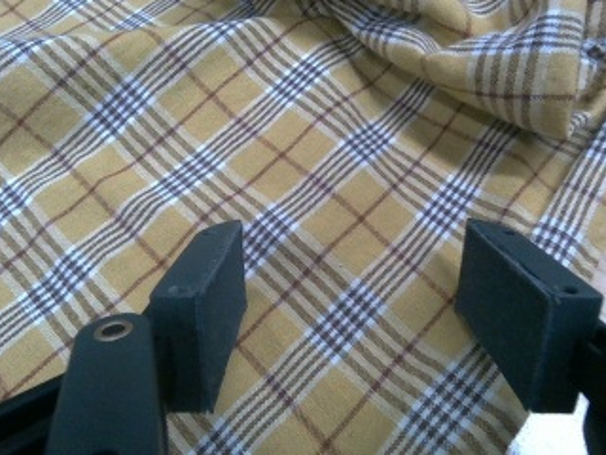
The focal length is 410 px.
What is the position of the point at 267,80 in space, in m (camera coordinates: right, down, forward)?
(-0.013, -0.056, 0.157)

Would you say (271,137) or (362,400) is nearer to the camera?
(362,400)

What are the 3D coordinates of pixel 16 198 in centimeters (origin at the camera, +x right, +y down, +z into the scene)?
(-9.6, -1.0, 14.0)

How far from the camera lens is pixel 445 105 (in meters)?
0.141

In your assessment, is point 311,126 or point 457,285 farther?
point 311,126

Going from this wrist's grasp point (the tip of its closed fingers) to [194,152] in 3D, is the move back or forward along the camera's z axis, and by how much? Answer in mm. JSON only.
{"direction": "forward", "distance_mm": 33}

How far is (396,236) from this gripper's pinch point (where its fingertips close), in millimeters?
14

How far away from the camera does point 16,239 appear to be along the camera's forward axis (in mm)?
130

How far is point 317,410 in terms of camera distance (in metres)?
0.093

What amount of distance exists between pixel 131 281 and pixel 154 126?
0.217 ft

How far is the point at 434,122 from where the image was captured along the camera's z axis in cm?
14.1

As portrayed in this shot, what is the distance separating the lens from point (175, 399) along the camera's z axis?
0.235 feet

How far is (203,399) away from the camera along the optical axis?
72 mm

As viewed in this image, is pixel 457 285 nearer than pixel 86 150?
Yes

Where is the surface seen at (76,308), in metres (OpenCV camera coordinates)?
(-0.061, 0.022, 0.113)

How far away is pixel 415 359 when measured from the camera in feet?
0.314

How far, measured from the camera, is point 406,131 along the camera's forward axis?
142mm

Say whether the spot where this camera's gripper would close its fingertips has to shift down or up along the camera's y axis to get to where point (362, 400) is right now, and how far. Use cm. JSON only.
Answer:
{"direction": "down", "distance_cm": 3.3}

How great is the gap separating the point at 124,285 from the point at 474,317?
0.090 metres

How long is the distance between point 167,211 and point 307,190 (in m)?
0.044

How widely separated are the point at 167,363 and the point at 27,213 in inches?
3.83

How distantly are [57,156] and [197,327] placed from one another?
0.377 ft

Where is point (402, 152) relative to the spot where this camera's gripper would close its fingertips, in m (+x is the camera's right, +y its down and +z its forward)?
(0.020, -0.031, 0.024)

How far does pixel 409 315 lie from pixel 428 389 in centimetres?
1.8

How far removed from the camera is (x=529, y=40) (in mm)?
119
